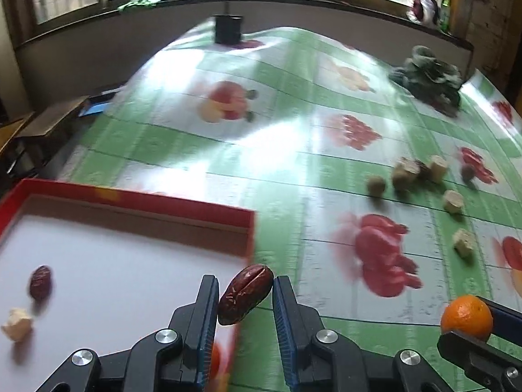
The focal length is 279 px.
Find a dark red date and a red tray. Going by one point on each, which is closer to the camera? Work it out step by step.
Dark red date: at (246, 293), depth ≈ 11.2 cm
Red tray: at (139, 206), depth ≈ 23.6 cm
Depths: 11.2 < 23.6
Closer to the camera: dark red date
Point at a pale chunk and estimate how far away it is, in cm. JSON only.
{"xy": [17, 323], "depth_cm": 14.1}
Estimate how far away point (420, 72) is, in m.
0.441
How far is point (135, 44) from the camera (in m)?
1.185
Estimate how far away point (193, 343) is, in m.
0.078
